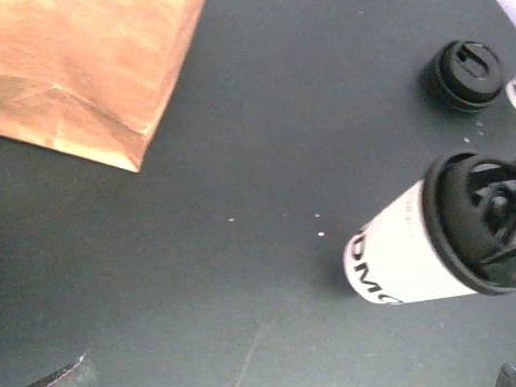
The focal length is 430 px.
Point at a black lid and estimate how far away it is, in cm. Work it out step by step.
Pixel: (465, 74)
Edges: (442, 49), (492, 100)
Size in pixels = sqrt((492 - 442)^2 + (100 - 49)^2) = 71 px
Actual size: about 8.2 cm
Distance = focal length * actual size / size in pixels = 430 * 8.2 / 71 = 49.7 cm
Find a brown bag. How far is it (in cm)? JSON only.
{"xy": [63, 63], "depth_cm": 24.1}
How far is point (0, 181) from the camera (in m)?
0.290
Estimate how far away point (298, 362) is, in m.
0.326
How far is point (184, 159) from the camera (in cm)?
35.0
